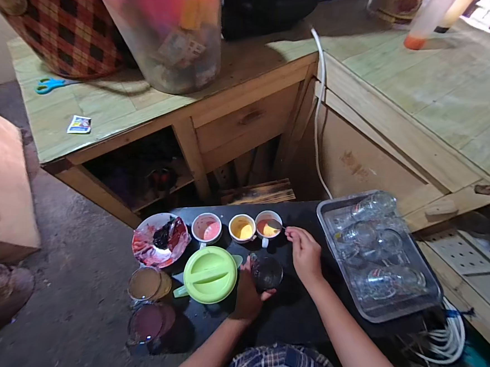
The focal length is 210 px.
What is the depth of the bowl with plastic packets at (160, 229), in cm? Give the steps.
Endpoints: (131, 240), (190, 239)
Physical span ~ 17.4 cm
Apparent span = sqrt((190 - 131)**2 + (240 - 239)**2) = 59 px
Depth = focal length * physical span / apparent span = 210 * 17.4 / 59 = 61.9 cm
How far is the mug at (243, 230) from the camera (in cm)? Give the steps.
Endpoints: (242, 214), (242, 243)
Physical span ~ 9.1 cm
Apparent span = 243 - 214 = 29 px
Depth = focal length * physical span / apparent span = 210 * 9.1 / 29 = 65.9 cm
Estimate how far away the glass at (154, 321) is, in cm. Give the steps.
Endpoints: (128, 321), (174, 321)
Physical span ~ 11.3 cm
Apparent span = 174 - 128 = 46 px
Depth = focal length * physical span / apparent span = 210 * 11.3 / 46 = 51.6 cm
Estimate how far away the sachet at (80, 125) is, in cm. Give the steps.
Endpoints: (67, 128), (91, 128)
Physical span ~ 5.5 cm
Apparent span = 91 - 67 = 24 px
Depth = focal length * physical span / apparent span = 210 * 5.5 / 24 = 48.1 cm
